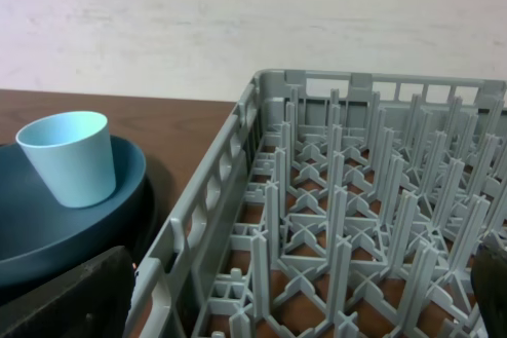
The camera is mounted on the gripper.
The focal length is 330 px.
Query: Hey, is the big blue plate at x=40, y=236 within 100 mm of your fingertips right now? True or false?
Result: False.
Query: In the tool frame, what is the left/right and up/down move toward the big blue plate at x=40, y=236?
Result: Left 251 mm, down 133 mm.
